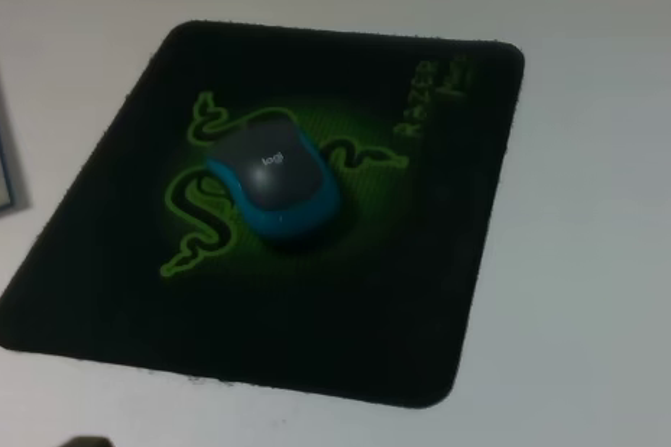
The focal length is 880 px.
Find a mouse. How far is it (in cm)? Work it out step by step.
Location: (284, 188)
Endpoints: (242, 129), (313, 230)
Size in pixels = √((313 - 242)² + (230 - 129)²) = 123 px
True size ≈ 7.0 cm
Distance from the camera = focal length × true size / size in pixels = 880 × 7.0 / 123 = 50.1 cm
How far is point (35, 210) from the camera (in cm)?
51.5
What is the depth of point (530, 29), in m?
0.58
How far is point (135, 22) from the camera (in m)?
0.62
